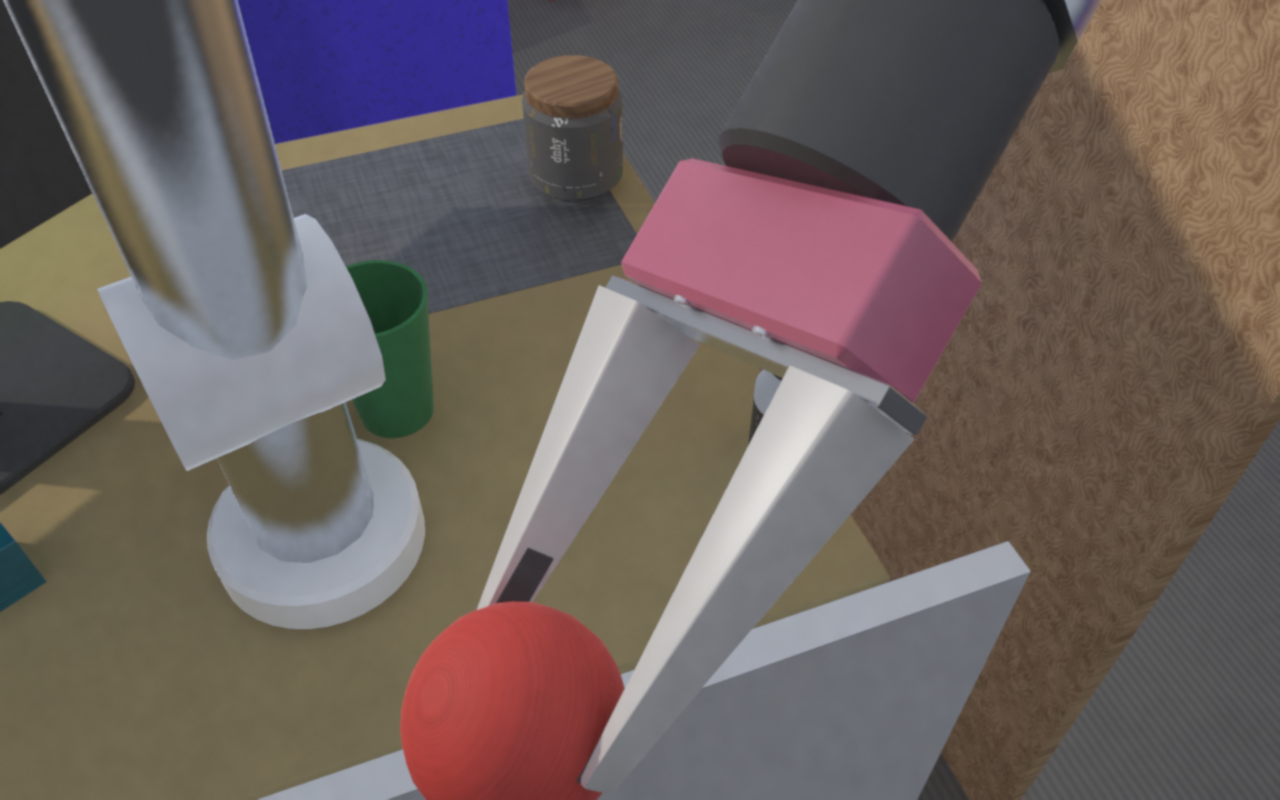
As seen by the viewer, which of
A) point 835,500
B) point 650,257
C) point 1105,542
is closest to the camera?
point 835,500

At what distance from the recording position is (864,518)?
4.379 feet

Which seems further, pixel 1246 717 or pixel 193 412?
pixel 1246 717

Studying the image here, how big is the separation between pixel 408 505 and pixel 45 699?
0.236 metres

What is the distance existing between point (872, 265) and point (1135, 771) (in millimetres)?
1266

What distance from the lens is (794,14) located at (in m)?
0.285

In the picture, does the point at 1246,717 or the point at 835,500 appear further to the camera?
the point at 1246,717

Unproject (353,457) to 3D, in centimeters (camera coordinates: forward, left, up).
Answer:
(62.7, 16.9, -3.4)

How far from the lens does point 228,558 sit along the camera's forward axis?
25.60 inches

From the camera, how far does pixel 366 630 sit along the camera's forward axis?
65.6 cm

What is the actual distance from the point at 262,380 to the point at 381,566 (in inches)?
6.73

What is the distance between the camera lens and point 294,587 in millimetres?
636

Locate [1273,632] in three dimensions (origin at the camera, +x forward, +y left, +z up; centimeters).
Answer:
(141.4, -84.6, -31.0)

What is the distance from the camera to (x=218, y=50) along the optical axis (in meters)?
0.394

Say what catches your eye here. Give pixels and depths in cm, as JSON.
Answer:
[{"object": "cup", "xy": [398, 346], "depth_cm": 68.8}]

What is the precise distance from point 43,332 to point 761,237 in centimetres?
73.0

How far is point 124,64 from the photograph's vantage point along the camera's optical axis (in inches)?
14.70

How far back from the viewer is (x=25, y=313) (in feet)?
2.734
